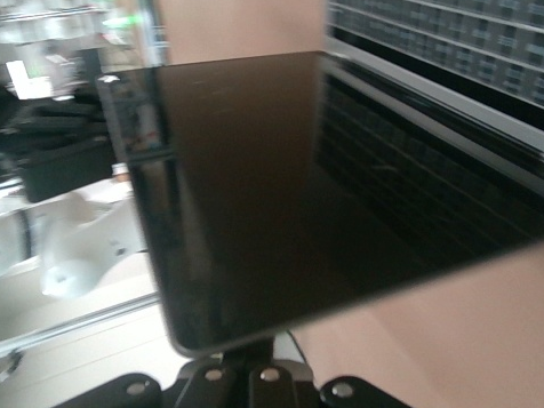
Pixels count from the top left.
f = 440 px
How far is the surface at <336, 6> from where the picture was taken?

38.0 centimeters.

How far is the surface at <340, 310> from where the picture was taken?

15.4 centimeters.

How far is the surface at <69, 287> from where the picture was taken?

75.6 centimeters.

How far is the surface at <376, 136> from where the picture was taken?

26.7 centimeters.

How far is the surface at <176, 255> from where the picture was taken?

17.3 centimeters.

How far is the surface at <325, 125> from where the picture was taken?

27.9 centimeters.

